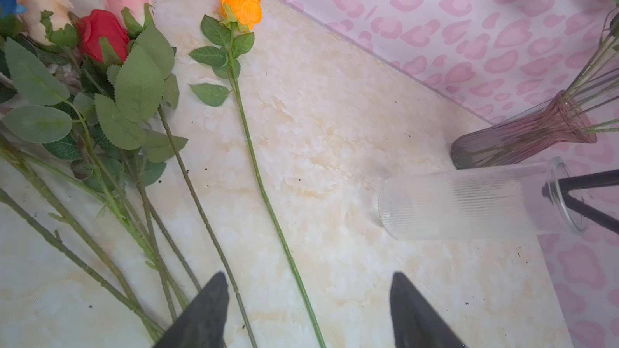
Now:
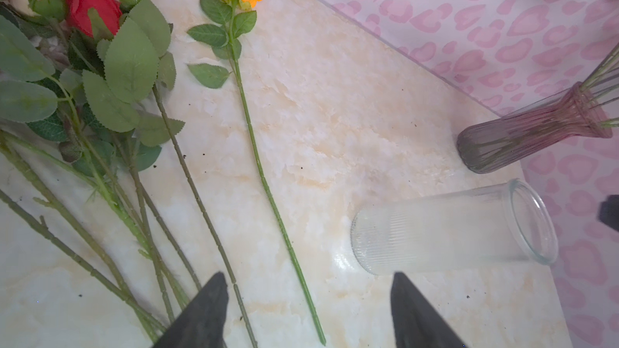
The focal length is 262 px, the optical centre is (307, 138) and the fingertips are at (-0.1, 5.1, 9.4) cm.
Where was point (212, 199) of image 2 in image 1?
[214, 212]
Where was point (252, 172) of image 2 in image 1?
[252, 185]
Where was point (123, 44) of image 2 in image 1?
[132, 68]
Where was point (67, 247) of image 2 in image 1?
[79, 259]
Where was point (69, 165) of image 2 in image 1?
[81, 181]
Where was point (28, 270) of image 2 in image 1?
[42, 282]
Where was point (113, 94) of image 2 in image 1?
[122, 114]
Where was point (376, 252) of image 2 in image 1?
[374, 261]
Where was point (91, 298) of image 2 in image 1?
[100, 309]
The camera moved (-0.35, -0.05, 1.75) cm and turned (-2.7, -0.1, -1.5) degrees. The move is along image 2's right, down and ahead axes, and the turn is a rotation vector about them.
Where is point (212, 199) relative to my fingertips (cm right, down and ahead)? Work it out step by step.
Match in image 1: (214, 212)
Lens distortion: small
Corrected for the turn = (214, 212) rotated by (2.7, 0.1, 1.5) degrees = (214, 196)
Parallax in y = 196 - 199 = -3 px, too small to triangulate
Depth ≈ 28.9 cm
Right of the camera ≈ -10.5 cm
Down from the camera ≈ 6.4 cm
Offset = (right, down, depth) - fingertips = (-10.5, 6.4, 28.9) - (-0.1, 5.1, 9.4) = (-10.4, 1.3, 19.5) cm
Between the fingers? no
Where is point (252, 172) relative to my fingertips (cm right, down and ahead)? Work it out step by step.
Match in image 1: (252, 185)
Lens distortion: small
Corrected for the turn = (252, 185) rotated by (2.7, 0.1, 1.5) degrees = (252, 171)
Parallax in y = 171 - 172 = -1 px, too small to triangulate
Depth ≈ 32.4 cm
Right of the camera ≈ -6.7 cm
Down from the camera ≈ 4.0 cm
Offset = (right, down, depth) - fingertips = (-6.7, 4.0, 32.4) - (-0.1, 5.1, 9.4) = (-6.6, -1.1, 23.0) cm
Between the fingers? no
